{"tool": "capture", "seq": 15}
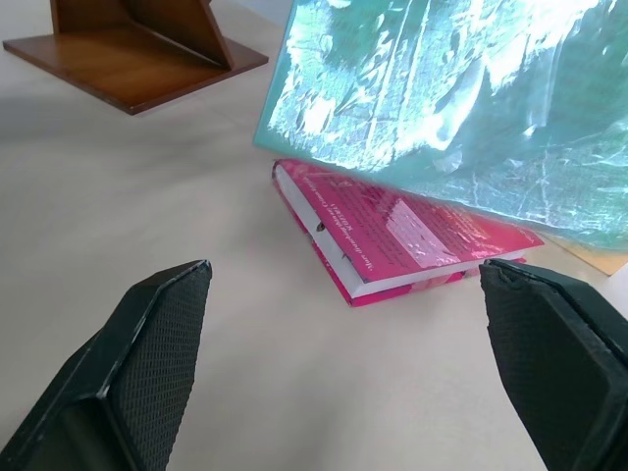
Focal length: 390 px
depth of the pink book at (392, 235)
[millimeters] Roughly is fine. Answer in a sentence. The camera is separated from the pink book at (392, 235) by 319 millimeters.
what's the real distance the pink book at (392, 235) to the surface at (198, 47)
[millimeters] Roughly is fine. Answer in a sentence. Between the pink book at (392, 235) and the surface at (198, 47), the distance is 363 millimeters.
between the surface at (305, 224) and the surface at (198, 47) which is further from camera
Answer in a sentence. Depth comparison of the surface at (305, 224) and the surface at (198, 47): the farther is the surface at (198, 47).
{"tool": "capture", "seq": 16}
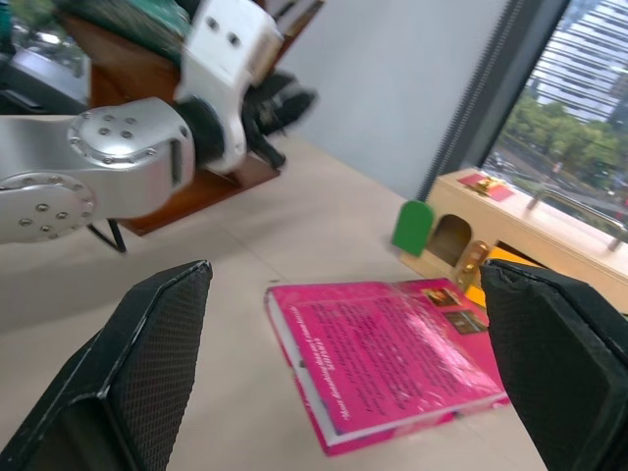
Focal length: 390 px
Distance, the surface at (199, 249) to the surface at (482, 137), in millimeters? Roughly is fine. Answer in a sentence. From the surface at (199, 249) to the surface at (482, 137) it is 664 millimeters.
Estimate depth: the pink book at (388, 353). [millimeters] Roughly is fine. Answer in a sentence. From where the picture was taken, the pink book at (388, 353) is about 332 millimeters away.
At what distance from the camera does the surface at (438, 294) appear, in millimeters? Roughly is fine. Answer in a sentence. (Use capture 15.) Seen from the camera, the surface at (438, 294) lies at a depth of 324 millimeters.
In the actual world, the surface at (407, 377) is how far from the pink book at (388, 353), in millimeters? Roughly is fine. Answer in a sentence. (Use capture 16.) distance from the surface at (407, 377) to the pink book at (388, 353) is roughly 26 millimeters
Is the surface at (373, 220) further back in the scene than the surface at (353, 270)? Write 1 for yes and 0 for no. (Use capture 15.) 1
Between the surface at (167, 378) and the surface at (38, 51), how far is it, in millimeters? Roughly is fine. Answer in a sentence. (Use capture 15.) The surface at (167, 378) lies at a distance from the surface at (38, 51) of about 480 millimeters.
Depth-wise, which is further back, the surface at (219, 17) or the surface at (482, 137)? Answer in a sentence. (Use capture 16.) When the surface at (219, 17) and the surface at (482, 137) are compared by camera distance, the farther is the surface at (482, 137).
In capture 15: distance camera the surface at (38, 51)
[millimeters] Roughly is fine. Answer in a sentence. The surface at (38, 51) appears at a camera distance of 407 millimeters.
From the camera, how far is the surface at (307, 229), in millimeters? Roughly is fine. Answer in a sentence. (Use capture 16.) The camera is separated from the surface at (307, 229) by 523 millimeters.
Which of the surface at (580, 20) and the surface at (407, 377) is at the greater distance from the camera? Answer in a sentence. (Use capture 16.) Out of the surface at (580, 20) and the surface at (407, 377), the one further from the camera is the surface at (580, 20).
